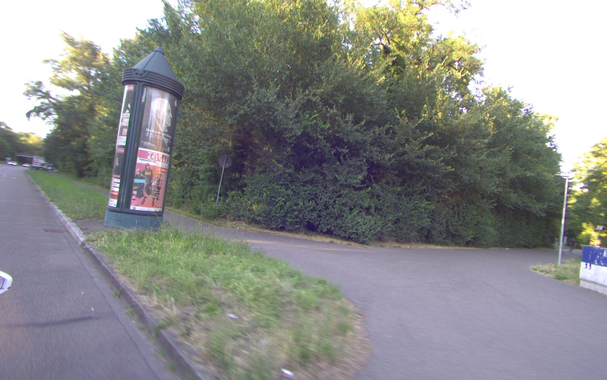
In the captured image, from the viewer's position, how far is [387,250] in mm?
12336

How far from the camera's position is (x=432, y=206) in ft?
54.8

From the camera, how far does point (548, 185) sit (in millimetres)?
22223

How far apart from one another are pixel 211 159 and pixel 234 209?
2963 millimetres

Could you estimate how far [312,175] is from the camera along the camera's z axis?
40.8ft

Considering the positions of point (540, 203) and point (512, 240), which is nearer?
point (540, 203)

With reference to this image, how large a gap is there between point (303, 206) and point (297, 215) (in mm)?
421

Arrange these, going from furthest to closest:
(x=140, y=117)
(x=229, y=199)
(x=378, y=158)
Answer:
(x=229, y=199) > (x=378, y=158) > (x=140, y=117)

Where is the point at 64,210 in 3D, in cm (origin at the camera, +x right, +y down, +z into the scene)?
(-851, 39, 1106)

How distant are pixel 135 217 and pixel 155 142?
2.13 m

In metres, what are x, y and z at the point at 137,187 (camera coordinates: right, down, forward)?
(-4.77, -0.29, 8.86)

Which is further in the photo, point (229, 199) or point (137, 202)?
point (229, 199)

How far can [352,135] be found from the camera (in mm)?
11353

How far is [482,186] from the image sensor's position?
55.7ft

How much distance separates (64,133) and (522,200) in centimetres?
5514

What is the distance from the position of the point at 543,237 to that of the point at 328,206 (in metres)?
37.4

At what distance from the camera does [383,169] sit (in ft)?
47.2

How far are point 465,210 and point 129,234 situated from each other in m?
18.1

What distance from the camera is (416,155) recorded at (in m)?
11.8

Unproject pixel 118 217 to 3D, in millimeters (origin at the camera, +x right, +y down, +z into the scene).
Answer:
(-5213, 494, 8709)

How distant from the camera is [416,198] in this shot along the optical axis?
1455 centimetres

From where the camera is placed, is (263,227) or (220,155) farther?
(220,155)

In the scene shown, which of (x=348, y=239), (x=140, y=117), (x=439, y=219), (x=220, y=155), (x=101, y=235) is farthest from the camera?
(x=439, y=219)
